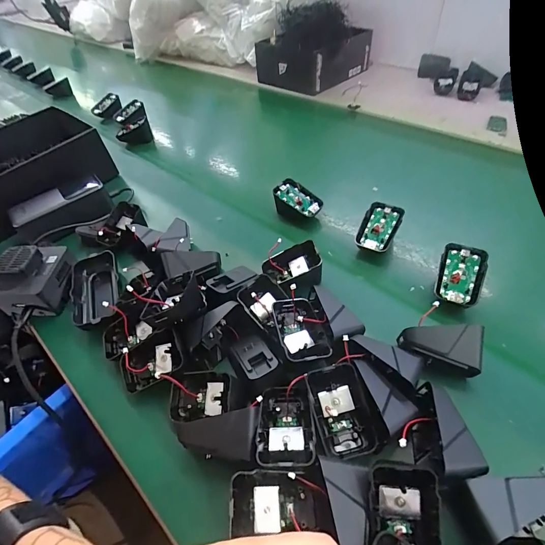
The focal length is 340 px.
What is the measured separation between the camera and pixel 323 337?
0.326 metres

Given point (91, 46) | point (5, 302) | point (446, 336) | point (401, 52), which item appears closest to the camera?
point (446, 336)

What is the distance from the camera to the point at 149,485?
284mm

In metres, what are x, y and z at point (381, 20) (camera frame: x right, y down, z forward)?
(0.315, -0.732, 0.978)

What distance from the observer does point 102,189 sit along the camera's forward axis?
0.505 m

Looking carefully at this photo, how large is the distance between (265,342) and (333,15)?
0.884 m

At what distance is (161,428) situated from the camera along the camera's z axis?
312 millimetres

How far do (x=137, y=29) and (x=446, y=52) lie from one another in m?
0.948

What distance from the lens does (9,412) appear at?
0.386 meters

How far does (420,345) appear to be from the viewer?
0.971 feet

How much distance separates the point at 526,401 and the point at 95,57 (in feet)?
6.014

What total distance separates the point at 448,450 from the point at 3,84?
148.6 centimetres

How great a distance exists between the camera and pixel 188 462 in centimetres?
29.5

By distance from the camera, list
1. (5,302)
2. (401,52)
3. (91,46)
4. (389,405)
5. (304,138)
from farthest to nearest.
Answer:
(91,46), (401,52), (304,138), (5,302), (389,405)

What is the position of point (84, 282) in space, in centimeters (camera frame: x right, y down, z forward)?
(-24.3, 1.3, 43.5)

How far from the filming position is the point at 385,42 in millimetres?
1051

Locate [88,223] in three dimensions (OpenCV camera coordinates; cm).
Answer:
(-26.1, -6.9, 47.7)

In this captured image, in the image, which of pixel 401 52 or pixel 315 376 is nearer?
pixel 315 376

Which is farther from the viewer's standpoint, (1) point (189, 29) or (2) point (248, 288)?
(1) point (189, 29)

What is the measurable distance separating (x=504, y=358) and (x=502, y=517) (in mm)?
152

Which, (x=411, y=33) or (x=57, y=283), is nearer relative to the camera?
(x=57, y=283)

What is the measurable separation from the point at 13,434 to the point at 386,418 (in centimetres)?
37.4

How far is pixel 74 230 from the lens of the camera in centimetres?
47.8
